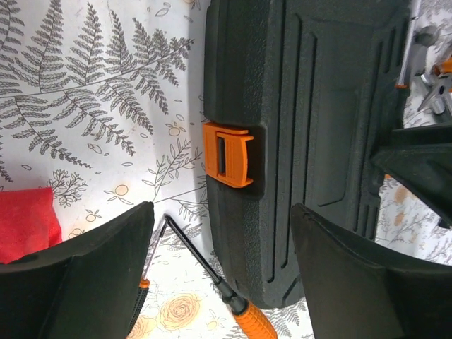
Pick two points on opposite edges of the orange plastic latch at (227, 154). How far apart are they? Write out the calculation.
Real span: about 3.6 cm
Edge pixels: (227, 184), (228, 128)
Span in the image = sqrt((228 - 227)^2 + (184 - 128)^2) = 56 px
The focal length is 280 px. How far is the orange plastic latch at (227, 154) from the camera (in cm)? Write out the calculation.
Depth = focal length * real span / span in the image = 280 * 3.6 / 56 = 18.0 cm
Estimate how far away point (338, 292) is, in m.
0.09
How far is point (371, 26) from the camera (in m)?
0.17
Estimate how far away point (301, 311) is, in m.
0.33
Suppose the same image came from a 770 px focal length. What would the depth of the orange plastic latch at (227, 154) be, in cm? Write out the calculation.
Depth = focal length * real span / span in the image = 770 * 3.6 / 56 = 49.5 cm
